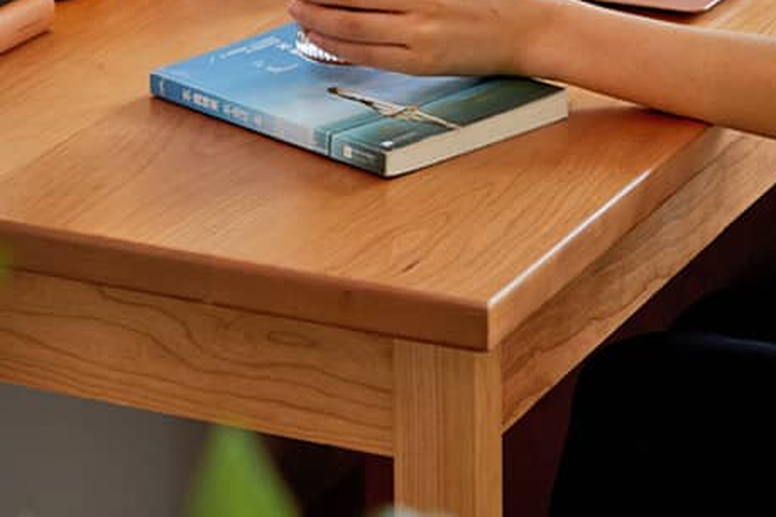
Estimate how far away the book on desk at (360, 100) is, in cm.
280.1
